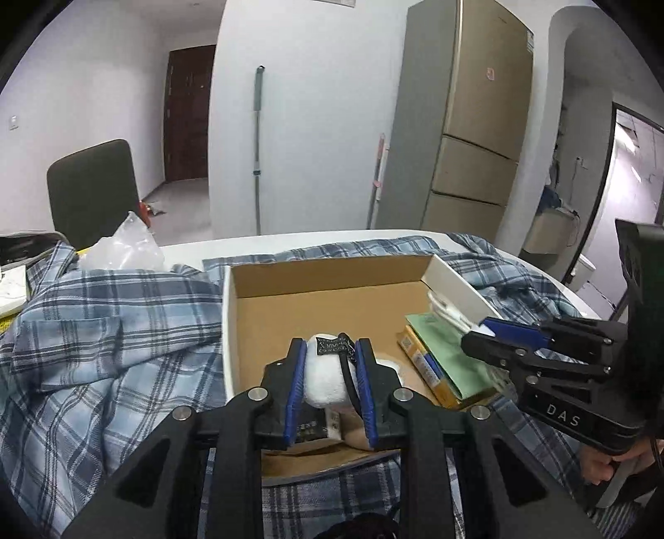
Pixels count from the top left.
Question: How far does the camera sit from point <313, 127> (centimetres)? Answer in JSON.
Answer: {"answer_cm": 110.0}

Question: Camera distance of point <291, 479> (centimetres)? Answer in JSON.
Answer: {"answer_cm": 10.1}

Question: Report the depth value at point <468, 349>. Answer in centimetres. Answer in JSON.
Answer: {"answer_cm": 15.5}

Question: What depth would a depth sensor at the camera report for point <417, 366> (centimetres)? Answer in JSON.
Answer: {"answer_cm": 19.7}

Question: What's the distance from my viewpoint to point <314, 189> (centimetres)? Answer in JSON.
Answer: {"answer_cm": 129.2}

